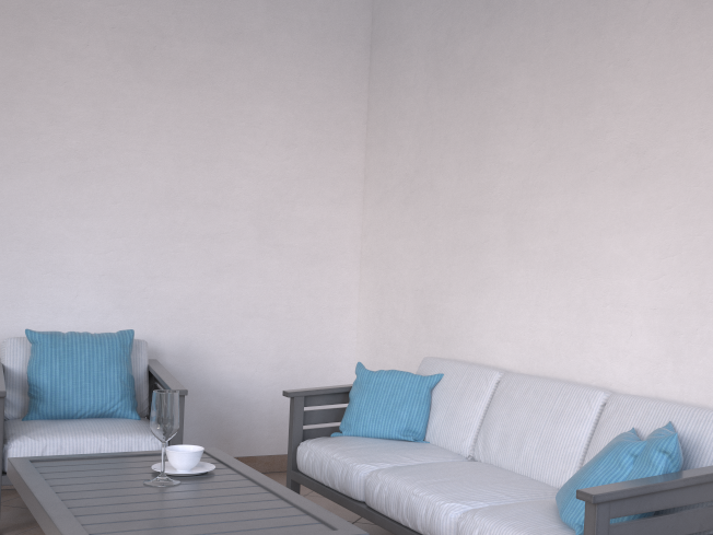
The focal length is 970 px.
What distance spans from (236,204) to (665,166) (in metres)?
2.58

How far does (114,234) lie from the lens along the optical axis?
200 inches

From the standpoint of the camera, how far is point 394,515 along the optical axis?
11.5 feet

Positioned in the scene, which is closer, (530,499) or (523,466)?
(530,499)

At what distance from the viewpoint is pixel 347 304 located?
565 cm

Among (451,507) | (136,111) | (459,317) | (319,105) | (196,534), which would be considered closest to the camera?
(196,534)

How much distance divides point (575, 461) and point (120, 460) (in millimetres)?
1585

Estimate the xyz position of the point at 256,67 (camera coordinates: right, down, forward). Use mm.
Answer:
(-540, -1089, 5385)

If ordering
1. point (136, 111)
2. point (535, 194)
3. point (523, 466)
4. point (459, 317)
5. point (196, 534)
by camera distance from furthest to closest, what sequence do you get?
point (136, 111) > point (459, 317) > point (535, 194) > point (523, 466) > point (196, 534)

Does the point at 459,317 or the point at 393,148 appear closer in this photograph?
the point at 459,317

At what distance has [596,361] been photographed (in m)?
3.75

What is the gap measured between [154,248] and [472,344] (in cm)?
176

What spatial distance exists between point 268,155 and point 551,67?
1.87 metres

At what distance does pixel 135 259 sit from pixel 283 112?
45.5 inches

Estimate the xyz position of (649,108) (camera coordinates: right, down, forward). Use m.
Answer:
(1.09, -0.59, 3.56)

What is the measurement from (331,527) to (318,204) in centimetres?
318

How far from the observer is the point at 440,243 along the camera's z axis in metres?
4.87

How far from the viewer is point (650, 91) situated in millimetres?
3557

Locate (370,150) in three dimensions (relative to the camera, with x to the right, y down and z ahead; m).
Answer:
(0.08, -0.67, 5.63)

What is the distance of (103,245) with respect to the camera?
5.05 metres

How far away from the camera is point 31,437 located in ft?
13.6

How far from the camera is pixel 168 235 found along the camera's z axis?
519 centimetres

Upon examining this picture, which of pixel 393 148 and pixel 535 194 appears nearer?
pixel 535 194
